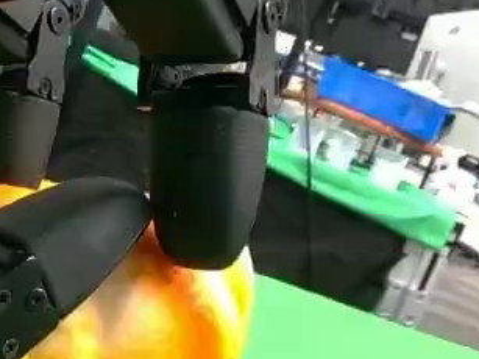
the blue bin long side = 23.8 cm
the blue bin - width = 7.4 cm
